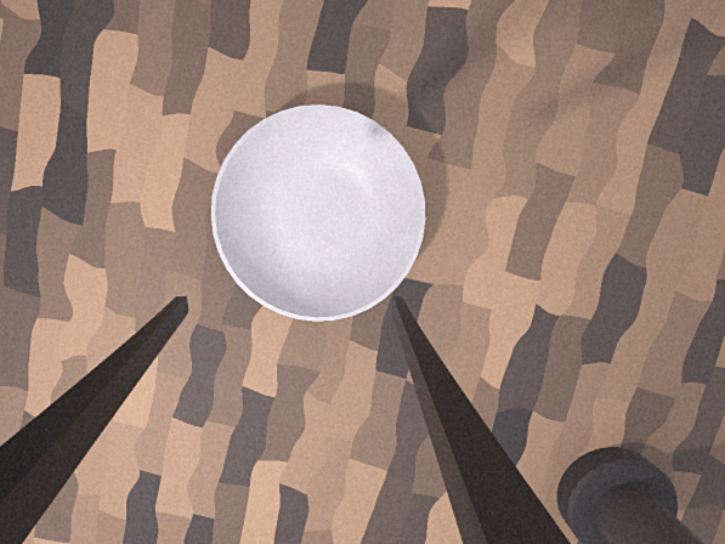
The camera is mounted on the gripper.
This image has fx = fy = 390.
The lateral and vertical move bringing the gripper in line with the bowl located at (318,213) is 0.7 centimetres to the right and 0.1 centimetres up.
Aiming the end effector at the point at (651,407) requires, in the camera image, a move down.
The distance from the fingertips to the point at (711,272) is 35.5 centimetres.
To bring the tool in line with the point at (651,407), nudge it right.
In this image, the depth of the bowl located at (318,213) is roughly 30.8 centimetres.
